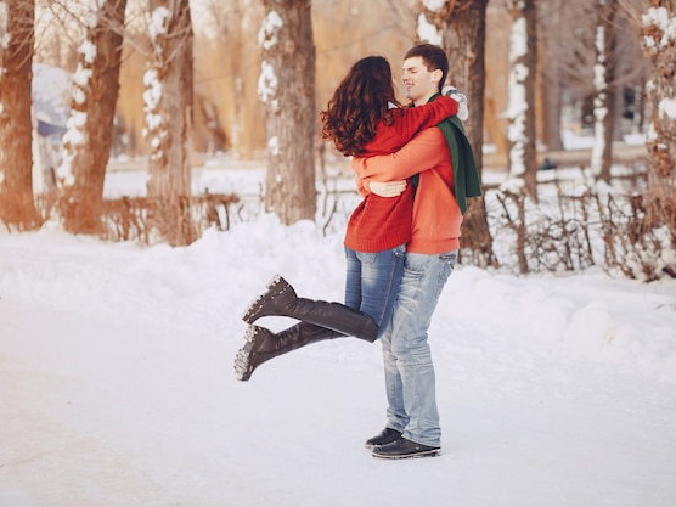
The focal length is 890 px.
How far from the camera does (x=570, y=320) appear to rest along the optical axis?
22.9 feet

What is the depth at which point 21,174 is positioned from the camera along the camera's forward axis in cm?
1837

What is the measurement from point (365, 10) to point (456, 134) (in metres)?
41.5

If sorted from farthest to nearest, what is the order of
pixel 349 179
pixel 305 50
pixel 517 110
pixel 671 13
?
pixel 349 179 > pixel 517 110 > pixel 305 50 > pixel 671 13

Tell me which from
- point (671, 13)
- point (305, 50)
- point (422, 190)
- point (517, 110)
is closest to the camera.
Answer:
point (422, 190)

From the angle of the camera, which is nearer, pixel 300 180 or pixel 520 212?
pixel 520 212

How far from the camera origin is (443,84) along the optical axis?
4.48 meters

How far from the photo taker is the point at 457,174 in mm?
4313

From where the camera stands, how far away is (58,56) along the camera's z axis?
93.1 ft

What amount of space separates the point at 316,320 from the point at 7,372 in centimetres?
293

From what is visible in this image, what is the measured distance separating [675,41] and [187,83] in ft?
27.9

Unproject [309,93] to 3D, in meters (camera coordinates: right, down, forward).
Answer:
(-0.37, -2.10, 11.69)

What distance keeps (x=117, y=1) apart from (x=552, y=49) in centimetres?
2485

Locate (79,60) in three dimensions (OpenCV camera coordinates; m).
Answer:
(-4.66, -3.49, 16.17)

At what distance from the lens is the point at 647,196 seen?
8.24 m

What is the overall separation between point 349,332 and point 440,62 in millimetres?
1387

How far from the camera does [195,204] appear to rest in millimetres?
12264

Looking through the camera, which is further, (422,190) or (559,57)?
(559,57)

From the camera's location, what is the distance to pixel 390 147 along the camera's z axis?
4244mm

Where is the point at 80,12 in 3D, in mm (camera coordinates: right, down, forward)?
(-4509, -4222, 15726)

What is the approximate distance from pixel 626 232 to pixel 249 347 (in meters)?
5.12

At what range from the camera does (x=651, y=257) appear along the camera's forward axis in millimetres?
8254

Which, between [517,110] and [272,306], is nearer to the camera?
[272,306]
